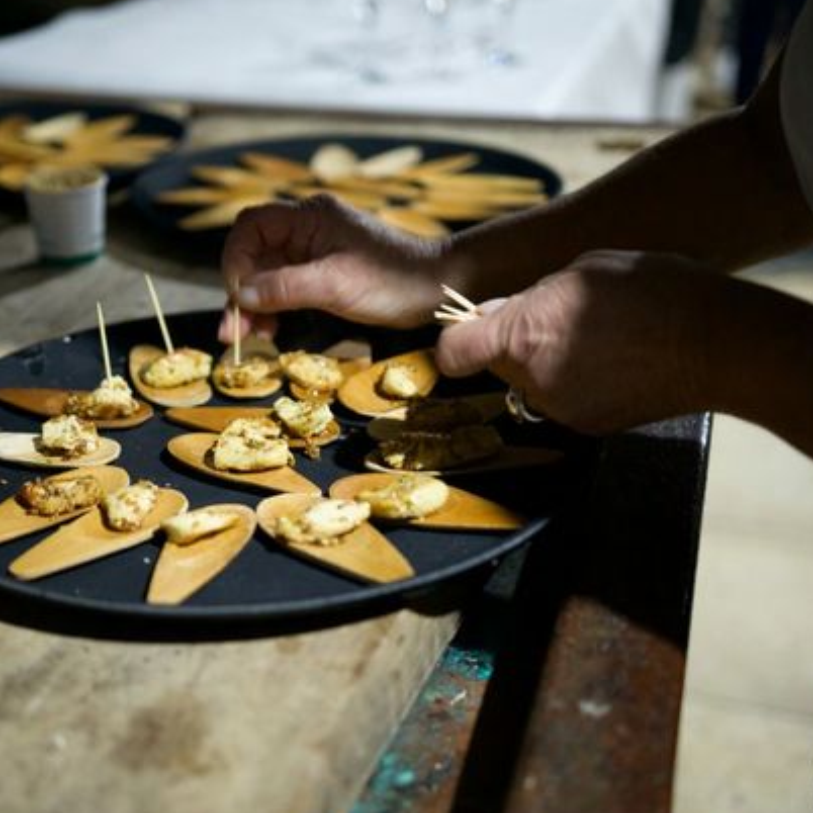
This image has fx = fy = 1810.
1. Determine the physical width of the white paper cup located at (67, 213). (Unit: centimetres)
~7.5 cm
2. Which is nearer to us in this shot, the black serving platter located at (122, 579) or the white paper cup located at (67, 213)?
the black serving platter
